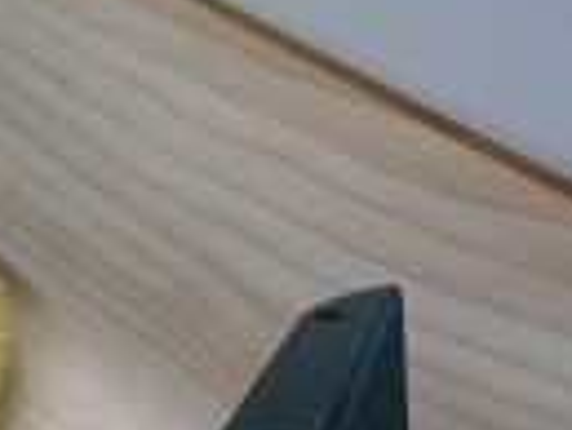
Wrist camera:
(1) the point at (467, 175) vs the point at (90, 2), which is further away
Solution: It's the point at (90, 2).
(2) Give me the depth of the point at (396, 6). (Unit: millimeters)
Solution: 180 millimeters or so.
(3) How far would I have to move to get from the point at (410, 117) to the point at (467, 175) in a straight line (millimeters)?
Solution: Around 21 millimeters.
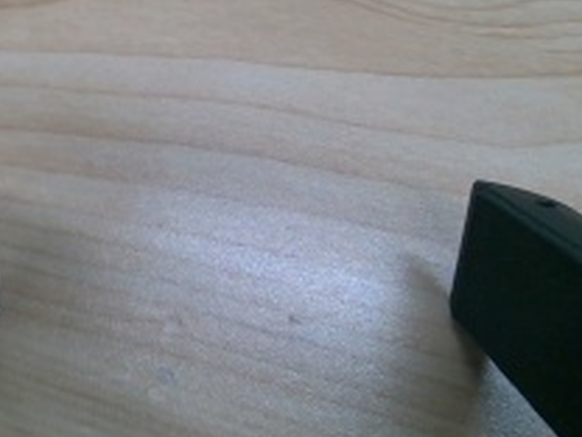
(4) the point at (267, 57) vs the point at (214, 278), which is further away
Solution: It's the point at (267, 57).
(5) Give me the depth of the point at (370, 373). (Unit: millimeters)
Solution: 102 millimeters or so.
(6) How far would I have to move to get from the point at (516, 133) to the point at (429, 303) in a straight line (millimeters)?
Solution: Around 42 millimeters.
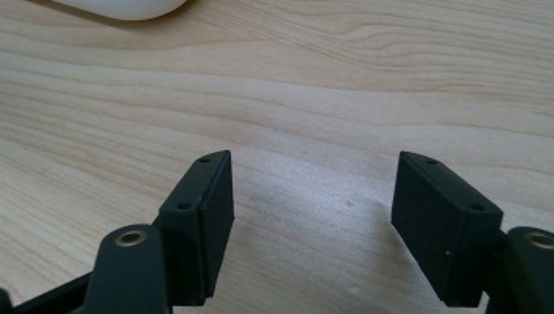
(7) the point at (347, 50) vs the point at (395, 138), which is further away
Solution: It's the point at (347, 50).
(8) Give me the depth of the point at (63, 92). (Unit: millimeters)
Solution: 150 millimeters or so.
(9) How far would I have to move to get from the point at (342, 55) to the point at (33, 89) in a straight line (millimeters)?
Solution: Around 136 millimeters.
